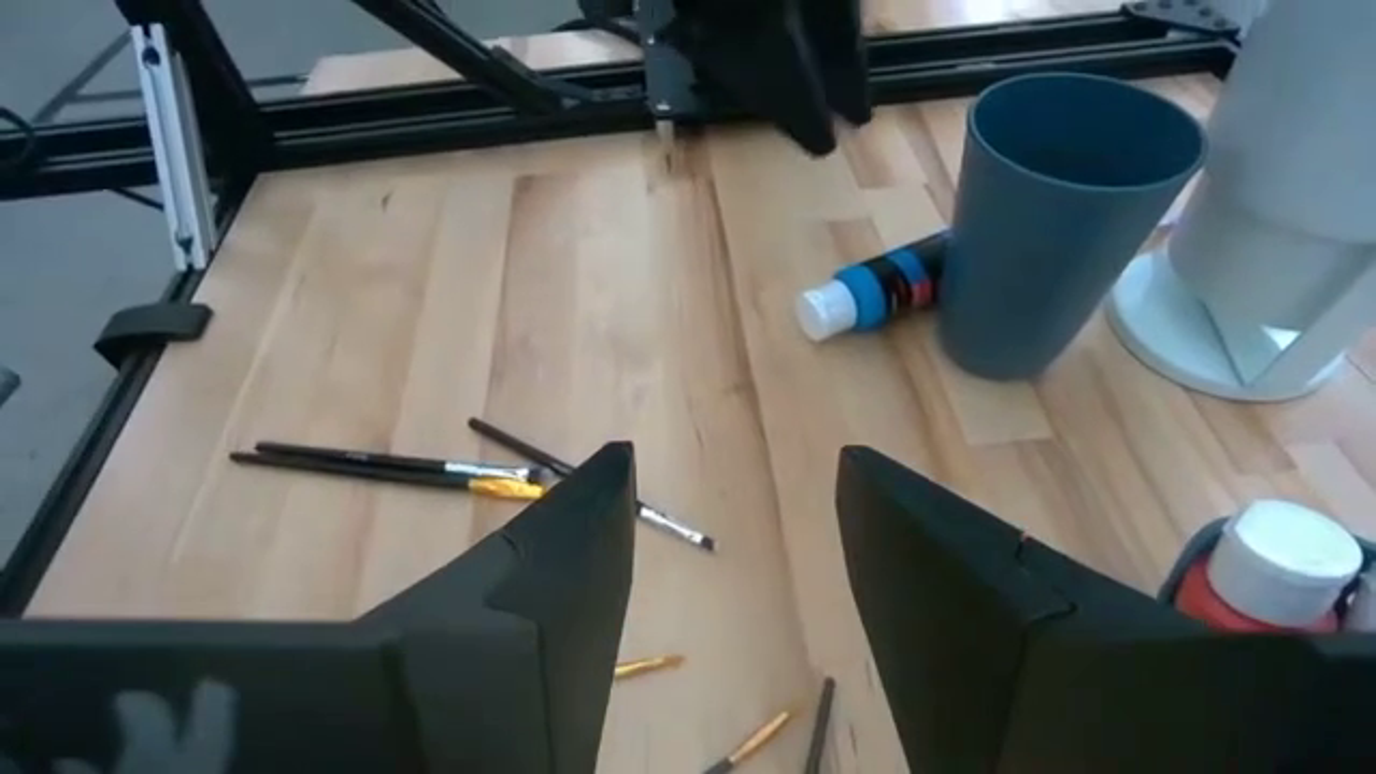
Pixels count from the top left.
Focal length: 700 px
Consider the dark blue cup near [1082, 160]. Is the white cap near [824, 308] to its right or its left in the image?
Left.
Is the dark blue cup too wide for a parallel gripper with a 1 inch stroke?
Yes.
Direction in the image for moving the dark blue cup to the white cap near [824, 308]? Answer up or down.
Down.
